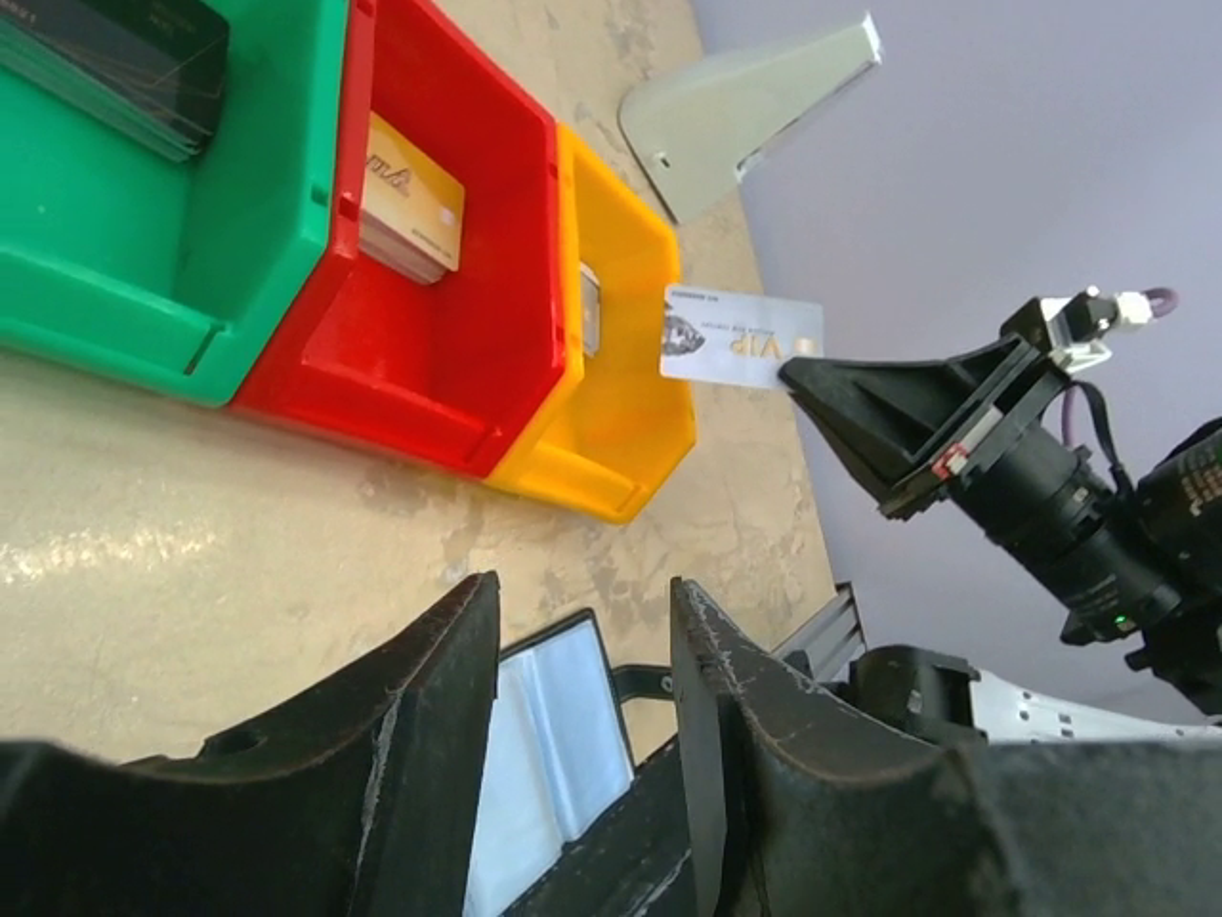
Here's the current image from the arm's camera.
What would a ruler say the white VIP credit card seen at (732, 339) is, lengthwise (mm)? 83 millimetres
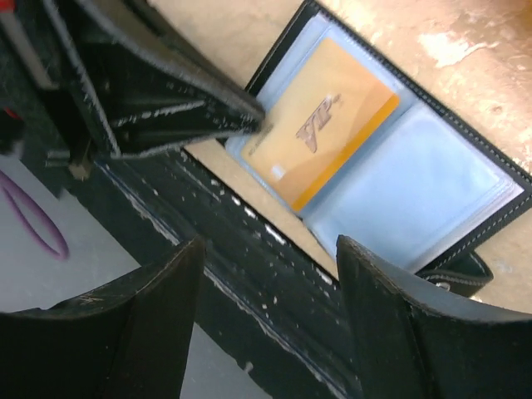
What would a ruler say the cream-and-yellow card seen at (335, 103) is, lengthwise (mm)? 85 millimetres
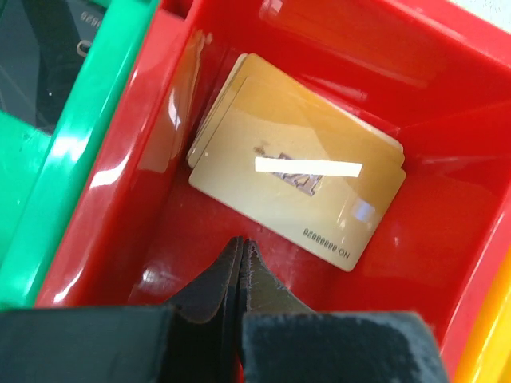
What would a ruler say the gold credit card seen at (272, 131) is, lengthwise (mm)? 85 millimetres
